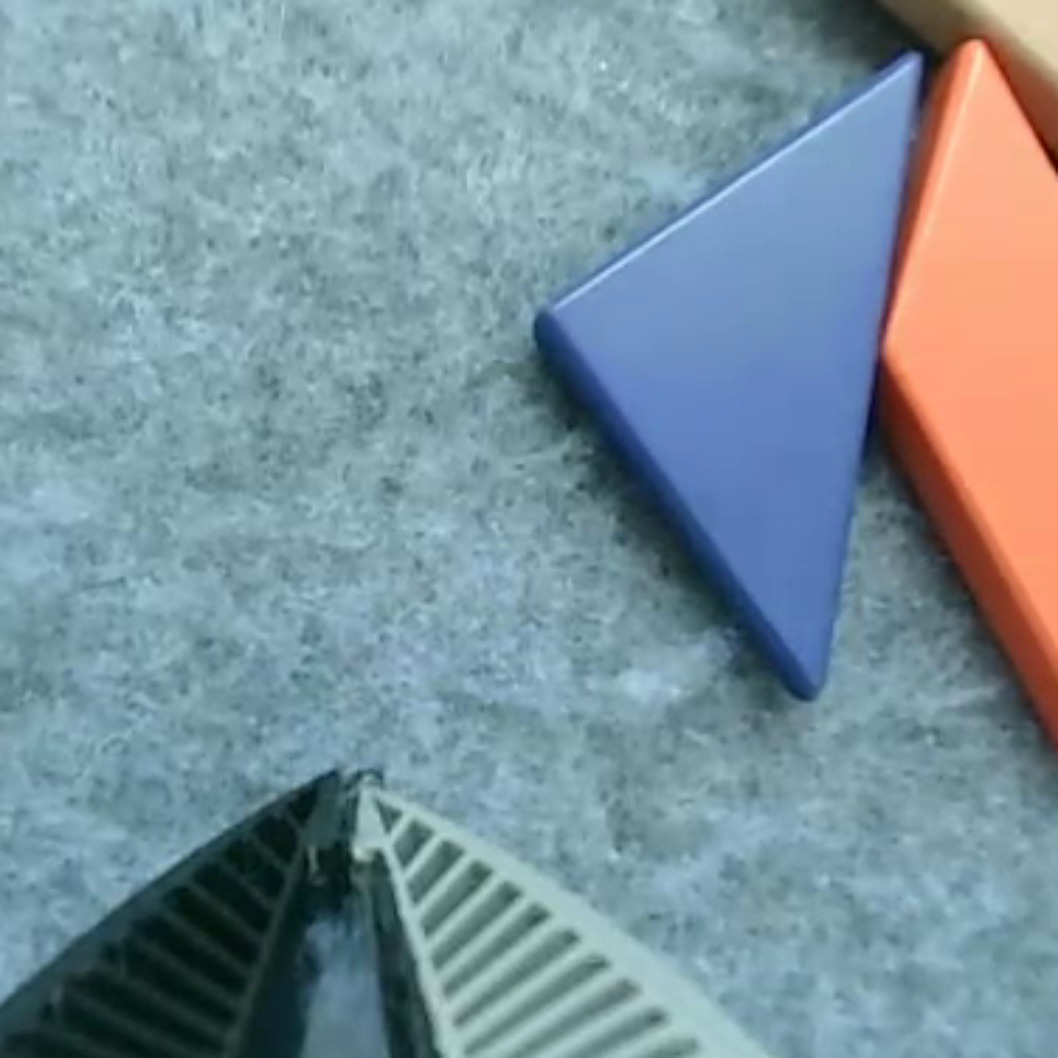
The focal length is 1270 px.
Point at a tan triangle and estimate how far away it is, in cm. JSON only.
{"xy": [1031, 29], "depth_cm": 12.7}
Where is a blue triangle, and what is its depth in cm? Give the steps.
Pixel: (761, 412)
Opposite edges: (539, 322), (880, 379)
Size in the image = √((880 − 539)² + (379 − 322)²) = 346 px
True size ≈ 3.4 cm
Distance = focal length × true size ÷ size in the image = 1270 × 3.4 ÷ 346 = 12.5 cm
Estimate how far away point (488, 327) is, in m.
0.133
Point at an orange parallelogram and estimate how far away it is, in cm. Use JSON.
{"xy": [1031, 423], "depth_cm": 12.7}
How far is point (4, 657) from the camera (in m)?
0.131
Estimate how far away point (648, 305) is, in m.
0.124
